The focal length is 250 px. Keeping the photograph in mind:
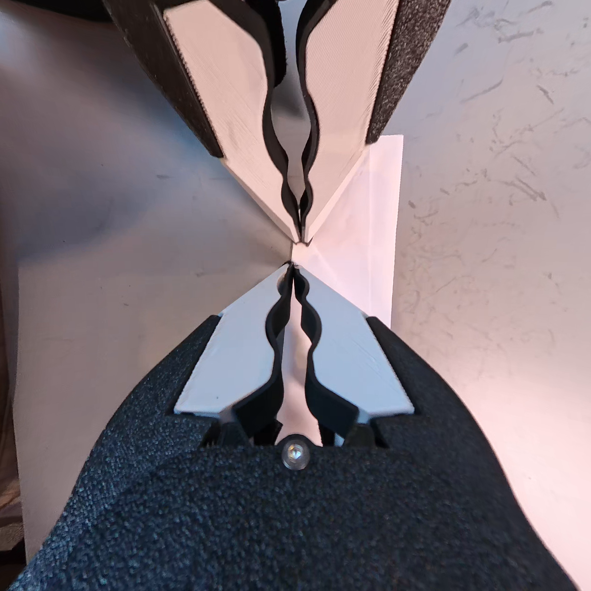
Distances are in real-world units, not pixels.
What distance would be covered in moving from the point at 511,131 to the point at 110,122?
0.814 ft

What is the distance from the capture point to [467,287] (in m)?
0.154

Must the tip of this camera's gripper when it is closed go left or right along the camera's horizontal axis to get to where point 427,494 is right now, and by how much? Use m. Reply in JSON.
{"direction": "right", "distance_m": 0.025}

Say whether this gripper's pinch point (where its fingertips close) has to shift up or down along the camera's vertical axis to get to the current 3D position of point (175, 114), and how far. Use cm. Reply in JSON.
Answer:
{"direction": "up", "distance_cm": 9.8}

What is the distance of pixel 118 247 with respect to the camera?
157mm

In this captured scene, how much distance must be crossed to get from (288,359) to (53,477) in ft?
0.555

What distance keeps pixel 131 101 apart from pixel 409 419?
0.724ft

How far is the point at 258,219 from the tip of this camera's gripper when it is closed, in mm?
41

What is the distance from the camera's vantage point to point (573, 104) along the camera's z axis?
150 mm

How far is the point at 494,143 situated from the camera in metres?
0.152

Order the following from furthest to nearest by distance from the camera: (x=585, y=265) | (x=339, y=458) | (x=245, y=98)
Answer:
(x=585, y=265)
(x=245, y=98)
(x=339, y=458)

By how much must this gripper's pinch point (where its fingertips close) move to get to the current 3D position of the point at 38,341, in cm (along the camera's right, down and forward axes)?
(-16.4, 4.4, 0.5)

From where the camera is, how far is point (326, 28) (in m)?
0.069

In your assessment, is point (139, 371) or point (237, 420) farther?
point (139, 371)

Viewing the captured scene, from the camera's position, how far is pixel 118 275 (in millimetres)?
157

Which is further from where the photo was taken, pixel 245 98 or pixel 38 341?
pixel 38 341

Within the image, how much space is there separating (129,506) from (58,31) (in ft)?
0.846

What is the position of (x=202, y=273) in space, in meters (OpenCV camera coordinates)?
(-0.059, -0.014, 0.156)

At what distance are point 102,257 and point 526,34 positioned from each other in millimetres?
294

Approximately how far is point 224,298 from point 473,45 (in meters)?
0.217

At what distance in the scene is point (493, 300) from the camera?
154 mm

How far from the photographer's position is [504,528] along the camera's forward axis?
0.045 metres

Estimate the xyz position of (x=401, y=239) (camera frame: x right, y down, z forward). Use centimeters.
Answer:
(6.6, -3.5, 15.4)

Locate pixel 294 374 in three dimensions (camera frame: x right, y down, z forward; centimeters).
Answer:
(-0.1, 5.0, 15.7)

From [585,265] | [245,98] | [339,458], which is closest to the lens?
[339,458]

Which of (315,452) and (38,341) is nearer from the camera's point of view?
(315,452)

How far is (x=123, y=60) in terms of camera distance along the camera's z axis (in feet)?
0.505
